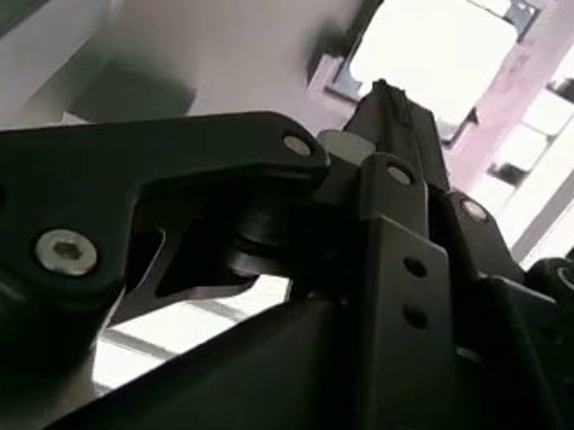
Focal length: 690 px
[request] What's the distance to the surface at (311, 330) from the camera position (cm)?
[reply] 8.8
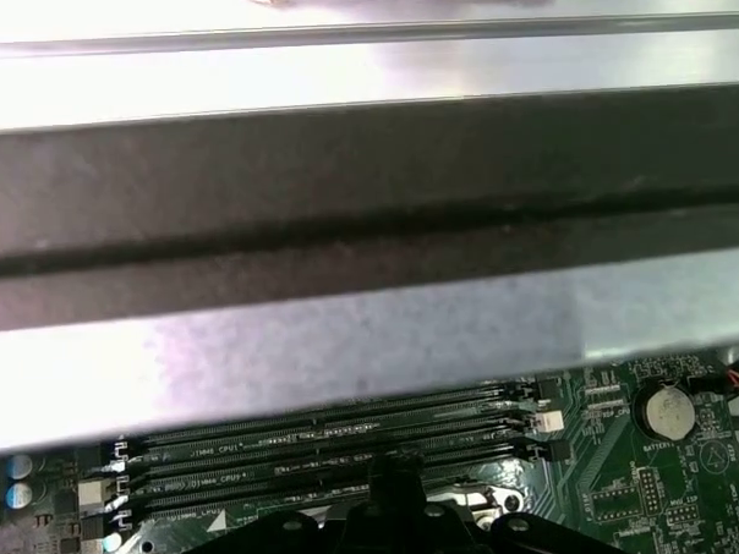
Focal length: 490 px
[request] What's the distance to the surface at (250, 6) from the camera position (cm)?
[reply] 22.6
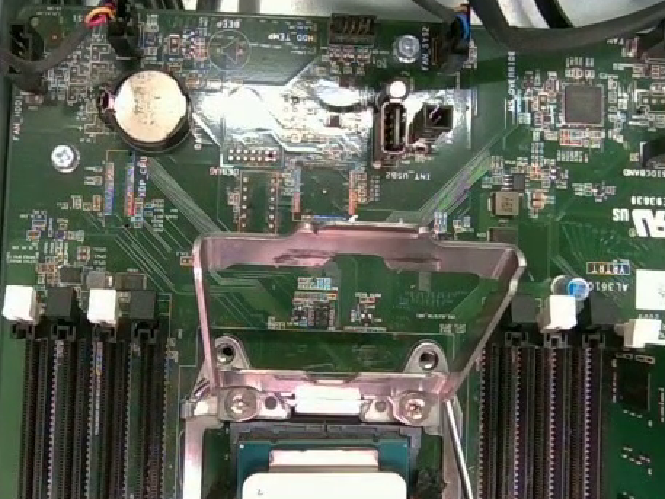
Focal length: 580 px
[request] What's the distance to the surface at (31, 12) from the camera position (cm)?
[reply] 15.8
